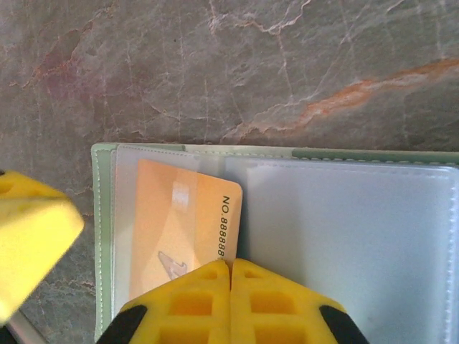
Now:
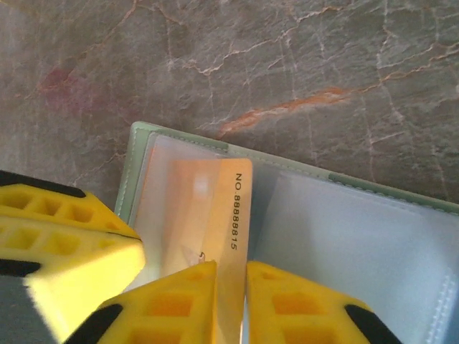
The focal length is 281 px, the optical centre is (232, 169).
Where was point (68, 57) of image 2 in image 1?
[69, 31]
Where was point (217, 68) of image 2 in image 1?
[291, 23]
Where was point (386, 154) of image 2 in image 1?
out of view
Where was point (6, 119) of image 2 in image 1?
[3, 113]
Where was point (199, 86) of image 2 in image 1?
[263, 51]
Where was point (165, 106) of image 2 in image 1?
[210, 84]
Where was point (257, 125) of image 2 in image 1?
[369, 104]
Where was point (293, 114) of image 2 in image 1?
[439, 83]
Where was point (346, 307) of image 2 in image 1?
on the gripper
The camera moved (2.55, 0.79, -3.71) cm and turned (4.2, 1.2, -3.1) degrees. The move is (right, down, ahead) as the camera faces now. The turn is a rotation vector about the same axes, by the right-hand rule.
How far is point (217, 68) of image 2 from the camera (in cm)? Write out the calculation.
Match in image 1: (291, 23)
Lens distortion: small
Corrected for the turn = (291, 23) rotated by (-4.2, -1.2, 3.1) degrees = (290, 52)
Shift in x = 290 - 217 = 73 px
Pixels from centre = 290 - 232 = 58 px
Depth = (focal length * move right - pixels from centre * move ahead) / shift = (281 * 2.55 - 58 * (-3.71)) / 73 = (716.55 - (-215.18)) / 73 = 931.73 / 73 = 12.8 cm
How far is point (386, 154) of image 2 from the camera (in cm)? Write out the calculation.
Match in image 1: out of view, so can't triangulate
Depth by eye: about 8.8 cm
